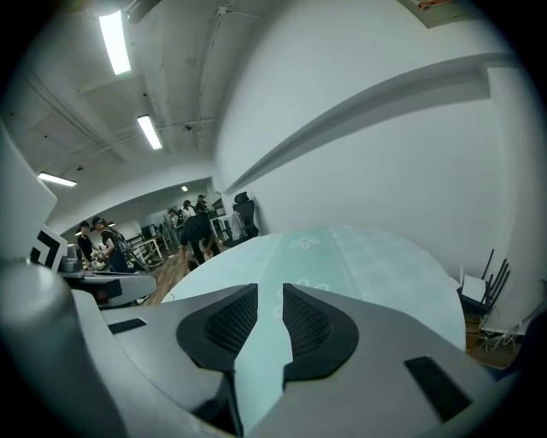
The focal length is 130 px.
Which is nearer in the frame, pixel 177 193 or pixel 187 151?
pixel 187 151

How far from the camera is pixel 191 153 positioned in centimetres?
326.7

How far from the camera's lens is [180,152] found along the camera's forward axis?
310.3cm

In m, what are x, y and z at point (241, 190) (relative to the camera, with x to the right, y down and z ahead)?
(-0.700, -0.659, 2.783)

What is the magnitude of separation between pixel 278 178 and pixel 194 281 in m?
1.424

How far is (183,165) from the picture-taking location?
10.477 feet

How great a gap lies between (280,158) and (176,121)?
2723 mm

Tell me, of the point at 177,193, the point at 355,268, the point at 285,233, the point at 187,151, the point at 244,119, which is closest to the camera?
the point at 355,268

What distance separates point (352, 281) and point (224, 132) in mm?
2935

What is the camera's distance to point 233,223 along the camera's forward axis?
2.005 meters

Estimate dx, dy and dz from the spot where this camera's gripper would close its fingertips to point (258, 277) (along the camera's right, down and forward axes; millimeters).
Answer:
(-45, 153, 332)

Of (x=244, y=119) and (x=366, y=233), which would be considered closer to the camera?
(x=366, y=233)

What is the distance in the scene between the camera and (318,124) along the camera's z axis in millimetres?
850

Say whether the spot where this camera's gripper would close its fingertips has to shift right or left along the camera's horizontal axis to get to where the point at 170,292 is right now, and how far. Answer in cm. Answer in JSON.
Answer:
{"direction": "left", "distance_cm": 43.4}

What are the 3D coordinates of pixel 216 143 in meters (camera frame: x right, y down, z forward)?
(-1.404, -1.914, 2.801)

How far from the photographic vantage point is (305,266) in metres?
0.432

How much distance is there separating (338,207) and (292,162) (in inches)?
26.39

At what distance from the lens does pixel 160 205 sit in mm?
3965

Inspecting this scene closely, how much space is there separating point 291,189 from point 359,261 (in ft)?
3.899

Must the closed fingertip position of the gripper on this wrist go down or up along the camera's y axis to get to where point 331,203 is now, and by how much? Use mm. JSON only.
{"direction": "up", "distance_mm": 202}

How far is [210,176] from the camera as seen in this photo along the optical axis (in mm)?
3653

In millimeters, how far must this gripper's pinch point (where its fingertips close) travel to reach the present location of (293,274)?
336

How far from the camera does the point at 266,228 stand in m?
2.341

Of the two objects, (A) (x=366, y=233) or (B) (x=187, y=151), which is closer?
(A) (x=366, y=233)

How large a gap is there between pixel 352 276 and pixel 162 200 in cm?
581.9

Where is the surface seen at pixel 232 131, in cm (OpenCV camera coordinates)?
(-69.9, -151.6, 190.3)

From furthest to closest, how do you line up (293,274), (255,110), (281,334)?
1. (255,110)
2. (293,274)
3. (281,334)
